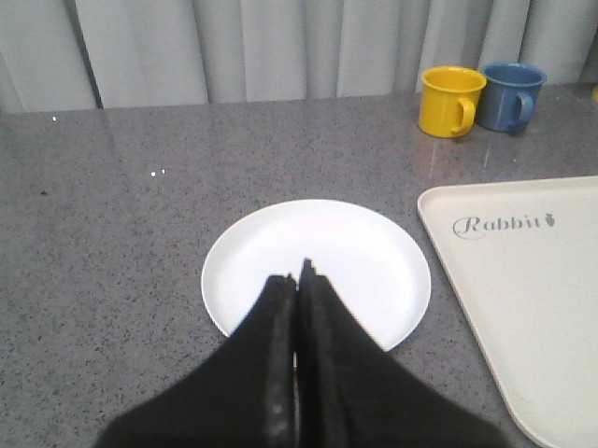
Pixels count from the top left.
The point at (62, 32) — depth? ~601mm
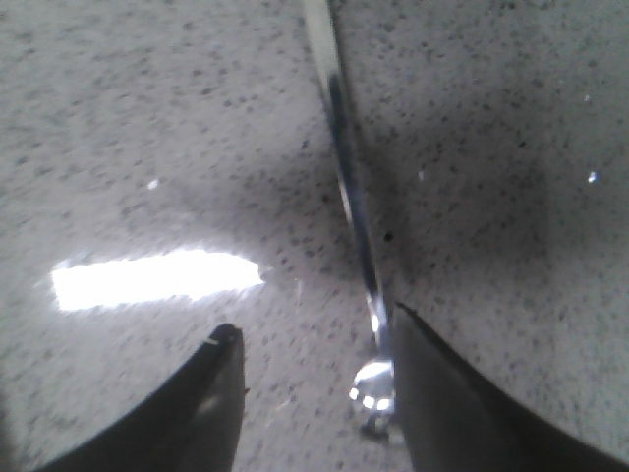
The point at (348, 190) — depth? ~174mm
